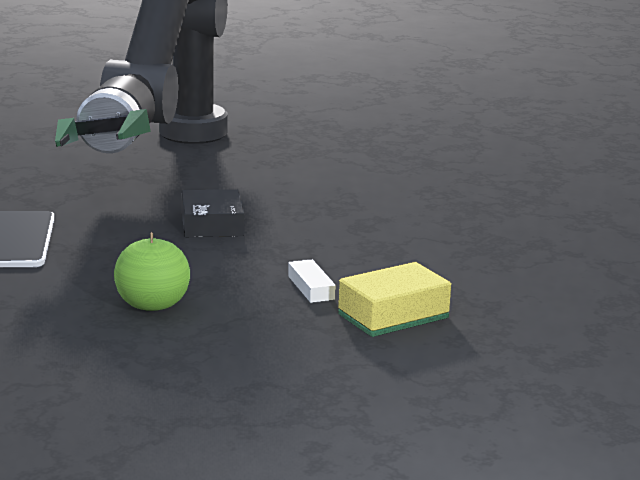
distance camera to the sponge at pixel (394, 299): 134cm
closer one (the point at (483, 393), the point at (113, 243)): the point at (483, 393)
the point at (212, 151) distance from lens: 187cm
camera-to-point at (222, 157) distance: 185cm
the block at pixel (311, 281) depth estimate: 143cm
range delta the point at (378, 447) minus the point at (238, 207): -44cm
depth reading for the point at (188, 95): 189cm
